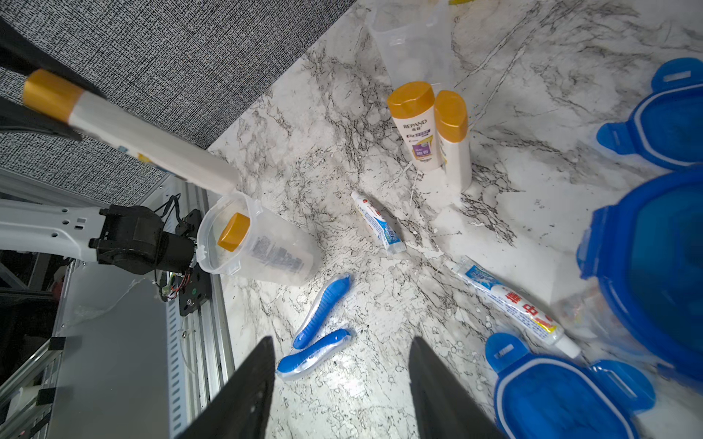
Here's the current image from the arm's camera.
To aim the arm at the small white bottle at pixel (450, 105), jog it 9 cm right and 7 cm up.
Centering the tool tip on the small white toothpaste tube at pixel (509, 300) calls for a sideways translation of 15 cm right.
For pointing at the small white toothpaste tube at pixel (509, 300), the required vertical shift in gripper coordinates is down.
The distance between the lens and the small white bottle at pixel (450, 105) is 20 cm.
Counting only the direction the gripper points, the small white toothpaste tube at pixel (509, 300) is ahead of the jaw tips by 11 cm.
